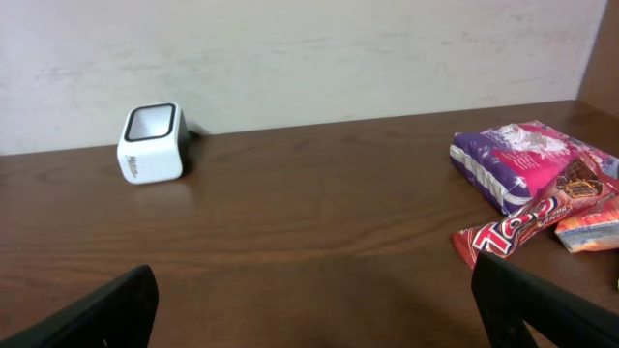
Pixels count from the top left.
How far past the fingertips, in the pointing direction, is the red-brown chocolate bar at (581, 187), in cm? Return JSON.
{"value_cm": 19.5}
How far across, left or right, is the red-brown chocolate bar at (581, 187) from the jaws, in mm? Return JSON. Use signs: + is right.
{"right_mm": 262}
